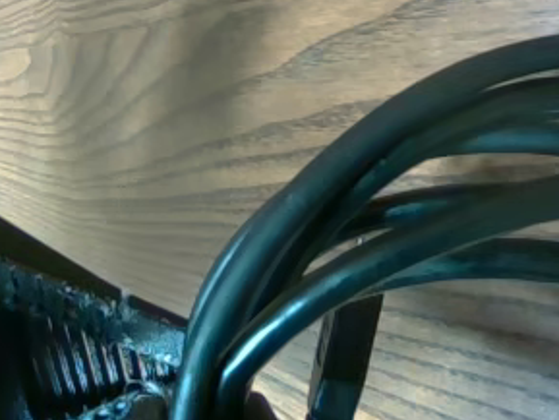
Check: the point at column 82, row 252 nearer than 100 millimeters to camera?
no
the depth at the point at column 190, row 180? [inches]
9.0 inches
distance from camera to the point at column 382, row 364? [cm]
17.7 centimeters
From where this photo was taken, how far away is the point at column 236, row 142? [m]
0.201 meters
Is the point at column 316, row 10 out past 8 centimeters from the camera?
yes
